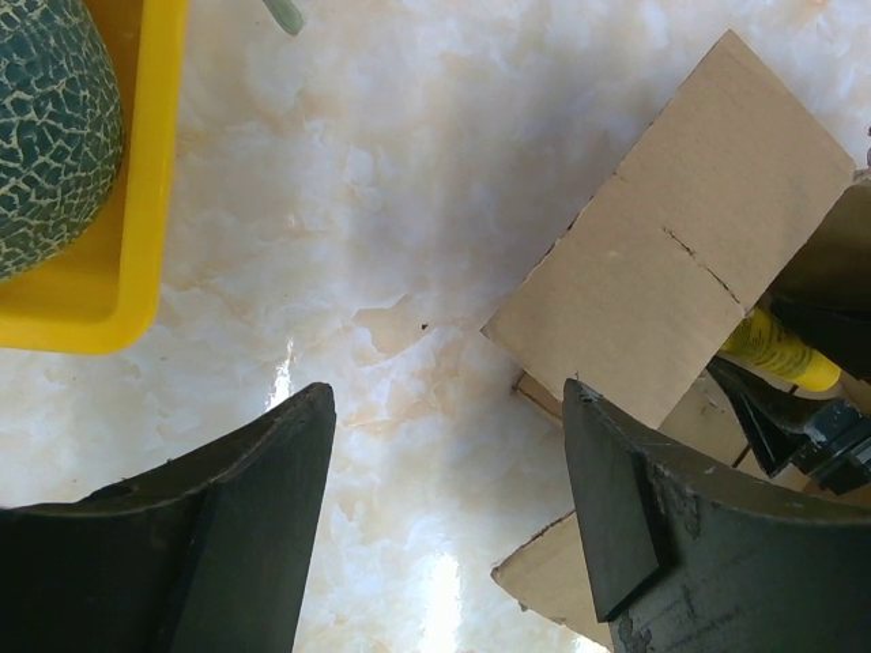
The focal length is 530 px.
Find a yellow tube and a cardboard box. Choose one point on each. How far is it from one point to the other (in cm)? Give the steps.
Yellow tube: at (760, 340), depth ~ 31.7 cm
Cardboard box: at (724, 189), depth ~ 20.3 cm
Difference in the image plane ~ 10.3 cm
Depth difference = 31.7 - 20.3 = 11.4 cm
Straight-line distance = sqrt(difference in the image plane**2 + depth difference**2) = sqrt(10.3**2 + 11.4**2) = 15.4 cm
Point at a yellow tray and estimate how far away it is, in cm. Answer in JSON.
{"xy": [89, 299], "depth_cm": 19.1}
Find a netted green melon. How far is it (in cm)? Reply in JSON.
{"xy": [61, 128], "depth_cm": 13.5}
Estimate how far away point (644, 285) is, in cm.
20.1
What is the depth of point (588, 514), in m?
0.12
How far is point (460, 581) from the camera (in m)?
0.32
